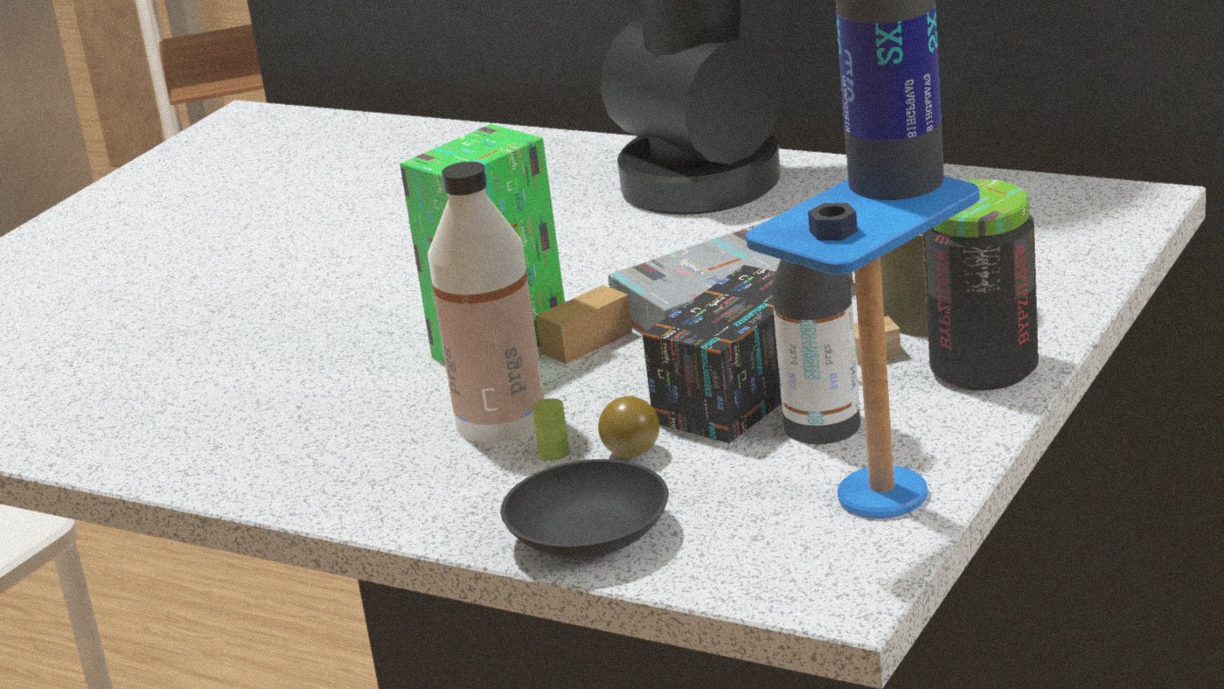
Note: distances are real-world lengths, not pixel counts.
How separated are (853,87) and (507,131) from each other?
15.60 inches

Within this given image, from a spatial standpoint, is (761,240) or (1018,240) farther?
(1018,240)

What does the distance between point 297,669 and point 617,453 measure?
62.37 inches

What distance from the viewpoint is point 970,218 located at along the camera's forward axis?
1521 millimetres

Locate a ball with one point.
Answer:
(629, 427)

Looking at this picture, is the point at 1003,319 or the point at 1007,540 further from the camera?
the point at 1007,540

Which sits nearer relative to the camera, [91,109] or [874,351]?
[874,351]

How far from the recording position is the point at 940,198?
137.8 centimetres

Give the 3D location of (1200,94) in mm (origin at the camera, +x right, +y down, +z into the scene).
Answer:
(498, -211, 1887)

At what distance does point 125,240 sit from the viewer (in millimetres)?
2015

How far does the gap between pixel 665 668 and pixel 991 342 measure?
1.016 meters

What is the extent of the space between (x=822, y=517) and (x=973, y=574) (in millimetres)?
812

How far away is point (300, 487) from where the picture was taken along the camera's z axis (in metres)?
1.565

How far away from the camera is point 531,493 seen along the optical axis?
1.485 meters

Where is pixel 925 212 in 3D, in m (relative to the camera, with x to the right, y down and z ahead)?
(0.191, -0.081, 1.363)

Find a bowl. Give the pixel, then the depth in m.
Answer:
(585,507), 1.488 m

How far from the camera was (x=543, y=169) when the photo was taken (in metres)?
1.678

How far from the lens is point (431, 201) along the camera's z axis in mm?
1645

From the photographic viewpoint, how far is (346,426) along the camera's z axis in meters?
1.640
